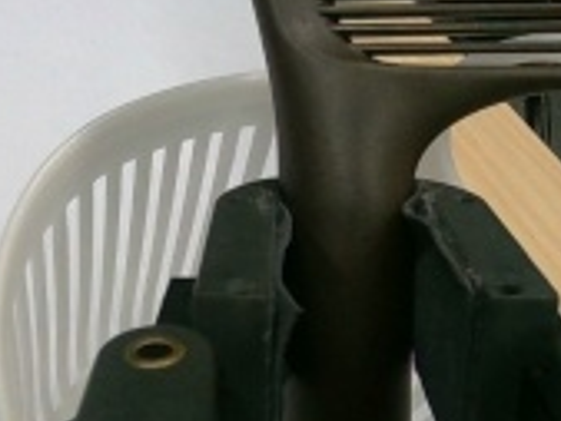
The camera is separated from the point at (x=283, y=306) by 3.0 inches.
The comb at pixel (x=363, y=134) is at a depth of 3.6 inches.
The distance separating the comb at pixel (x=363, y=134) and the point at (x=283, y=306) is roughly 1.1 inches.
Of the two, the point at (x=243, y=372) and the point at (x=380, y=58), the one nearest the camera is the point at (x=243, y=372).
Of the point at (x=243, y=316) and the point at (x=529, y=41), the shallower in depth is the point at (x=243, y=316).
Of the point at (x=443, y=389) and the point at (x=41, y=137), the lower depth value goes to the point at (x=443, y=389).
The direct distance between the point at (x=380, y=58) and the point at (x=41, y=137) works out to 6.9 inches.
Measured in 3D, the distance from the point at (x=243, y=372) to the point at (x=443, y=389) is 0.9 inches.
